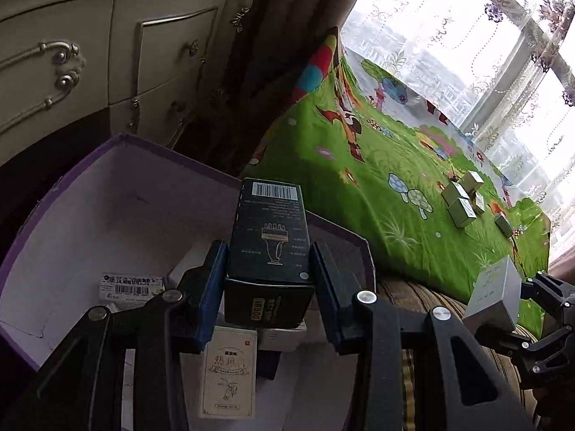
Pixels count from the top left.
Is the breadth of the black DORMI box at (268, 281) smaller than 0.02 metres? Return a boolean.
False
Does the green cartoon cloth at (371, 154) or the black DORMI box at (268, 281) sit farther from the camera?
The green cartoon cloth.
